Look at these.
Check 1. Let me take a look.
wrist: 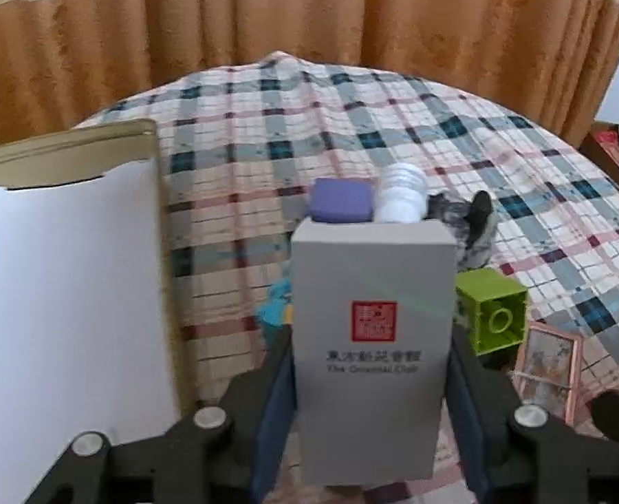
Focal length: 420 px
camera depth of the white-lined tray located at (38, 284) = 9 inches
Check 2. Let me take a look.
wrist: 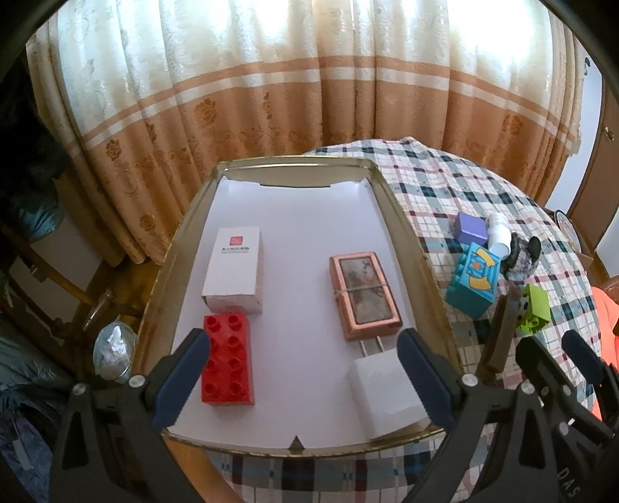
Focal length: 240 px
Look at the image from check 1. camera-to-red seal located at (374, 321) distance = 4 inches
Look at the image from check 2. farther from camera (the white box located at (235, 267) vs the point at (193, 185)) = the point at (193, 185)
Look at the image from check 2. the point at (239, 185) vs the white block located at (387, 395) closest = the white block located at (387, 395)
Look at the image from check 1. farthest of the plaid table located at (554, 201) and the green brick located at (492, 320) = the plaid table
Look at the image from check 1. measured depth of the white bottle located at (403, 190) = 10 inches
